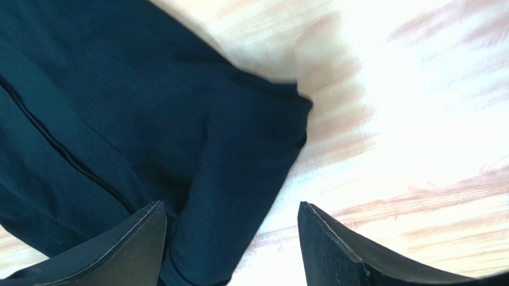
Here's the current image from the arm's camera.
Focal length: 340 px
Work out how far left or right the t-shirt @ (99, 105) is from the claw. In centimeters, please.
Left 9.9 cm
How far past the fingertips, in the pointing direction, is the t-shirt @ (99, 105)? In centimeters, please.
11.5 cm
